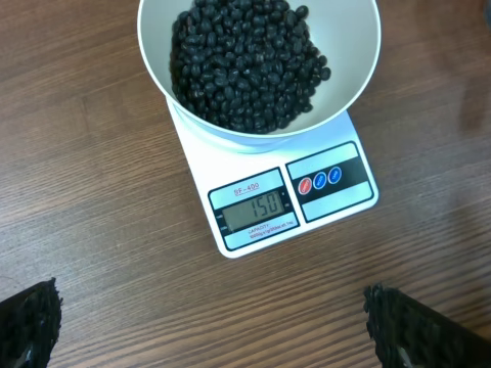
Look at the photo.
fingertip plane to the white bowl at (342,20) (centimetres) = 22
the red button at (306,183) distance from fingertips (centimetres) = 21
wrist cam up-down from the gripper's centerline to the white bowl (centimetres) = up 7
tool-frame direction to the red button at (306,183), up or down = down
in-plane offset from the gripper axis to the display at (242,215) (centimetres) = right 2, then down 8
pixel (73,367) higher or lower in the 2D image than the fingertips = lower
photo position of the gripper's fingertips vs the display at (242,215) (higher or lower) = lower
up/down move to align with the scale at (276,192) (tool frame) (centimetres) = down 6
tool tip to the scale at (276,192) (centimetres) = 20
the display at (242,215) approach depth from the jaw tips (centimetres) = 18
